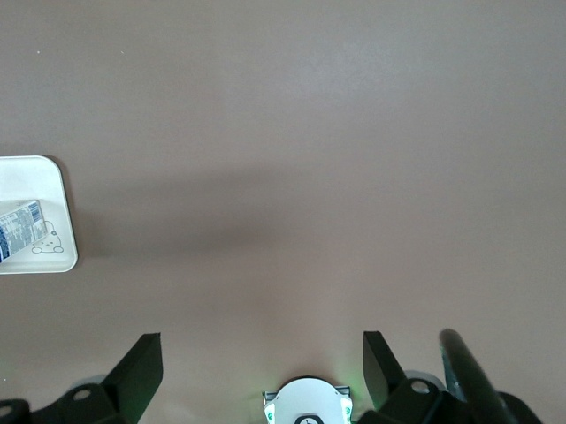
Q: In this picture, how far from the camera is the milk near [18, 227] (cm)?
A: 55.6
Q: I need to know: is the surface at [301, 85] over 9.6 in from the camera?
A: Yes.
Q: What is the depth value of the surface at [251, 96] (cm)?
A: 56.5
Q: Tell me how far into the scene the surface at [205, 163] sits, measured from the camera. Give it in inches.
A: 23.4
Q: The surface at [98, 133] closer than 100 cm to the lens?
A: Yes.
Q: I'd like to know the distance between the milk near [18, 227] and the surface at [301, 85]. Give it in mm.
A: 520
